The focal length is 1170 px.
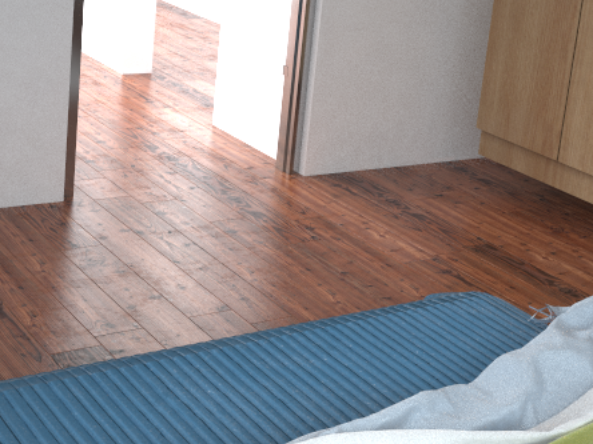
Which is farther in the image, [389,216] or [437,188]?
[437,188]

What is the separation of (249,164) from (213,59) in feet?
6.11

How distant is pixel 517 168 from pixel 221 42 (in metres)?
1.36

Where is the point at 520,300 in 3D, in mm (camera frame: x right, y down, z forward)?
(659, 230, 3436)

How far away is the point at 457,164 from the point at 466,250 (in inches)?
39.0

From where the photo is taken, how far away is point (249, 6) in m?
4.60

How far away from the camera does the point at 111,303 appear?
10.4 ft

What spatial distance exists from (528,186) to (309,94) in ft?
3.13

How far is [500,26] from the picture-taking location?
4228mm

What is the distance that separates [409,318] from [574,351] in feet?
1.37

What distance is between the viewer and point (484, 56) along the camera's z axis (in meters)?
4.68

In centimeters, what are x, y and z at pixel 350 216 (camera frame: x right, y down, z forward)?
(19, -2, 400)

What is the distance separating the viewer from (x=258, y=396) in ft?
6.96

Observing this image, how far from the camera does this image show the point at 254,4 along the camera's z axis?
4.56 meters

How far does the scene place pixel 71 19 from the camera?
3671mm

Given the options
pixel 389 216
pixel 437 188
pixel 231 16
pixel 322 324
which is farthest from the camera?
pixel 231 16

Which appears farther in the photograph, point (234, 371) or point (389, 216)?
point (389, 216)

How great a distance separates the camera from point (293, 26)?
167 inches

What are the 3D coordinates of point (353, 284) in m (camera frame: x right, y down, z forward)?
(0.17, 0.18, 3.44)

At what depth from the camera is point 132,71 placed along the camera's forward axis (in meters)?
5.68

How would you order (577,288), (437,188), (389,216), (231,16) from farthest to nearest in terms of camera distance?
1. (231,16)
2. (437,188)
3. (389,216)
4. (577,288)

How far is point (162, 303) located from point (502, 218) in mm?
1464

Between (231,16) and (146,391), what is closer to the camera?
(146,391)
